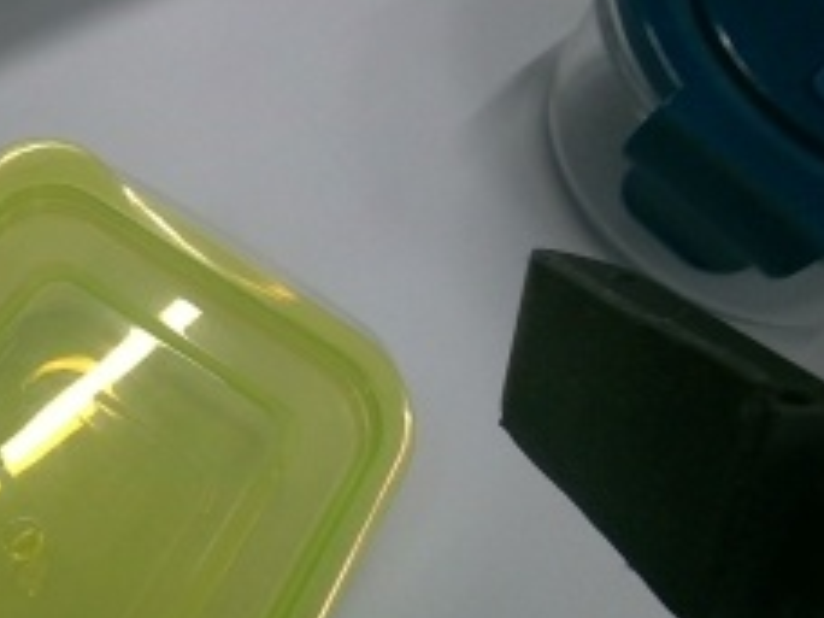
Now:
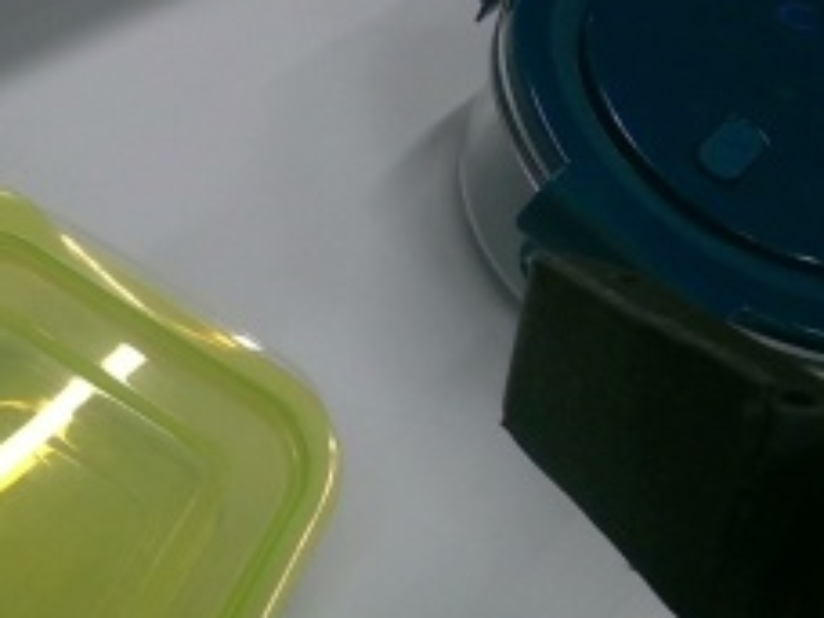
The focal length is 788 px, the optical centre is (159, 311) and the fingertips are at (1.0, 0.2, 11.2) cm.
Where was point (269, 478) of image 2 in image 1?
[338, 435]
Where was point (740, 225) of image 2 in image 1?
out of view
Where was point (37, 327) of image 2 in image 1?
[100, 281]
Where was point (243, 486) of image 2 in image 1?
[312, 442]
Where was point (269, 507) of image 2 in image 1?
[338, 464]
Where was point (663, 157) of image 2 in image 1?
[777, 86]
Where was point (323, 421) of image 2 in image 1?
[393, 376]
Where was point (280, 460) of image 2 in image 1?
[349, 416]
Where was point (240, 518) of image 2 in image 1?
[307, 476]
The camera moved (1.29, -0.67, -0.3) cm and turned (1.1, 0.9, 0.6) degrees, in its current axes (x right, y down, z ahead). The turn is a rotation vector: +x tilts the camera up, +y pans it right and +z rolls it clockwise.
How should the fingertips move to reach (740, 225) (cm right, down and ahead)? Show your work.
In image 1: out of view, so can't triangulate
Depth: about 18.4 cm
Right of the camera = (x - centre x) * depth / focal length = (740 - 159) * 18.4 / 788 = 13.6 cm
Down from the camera = (y - centre y) * depth / focal length = (225 - 311) * 18.4 / 788 = -2.0 cm
Offset = (right, down, depth) - fingertips = (13.6, -2.0, 18.4) - (1.0, 0.2, 11.2) = (12.6, -2.2, 7.2) cm
Is that point where the fingertips would close? no
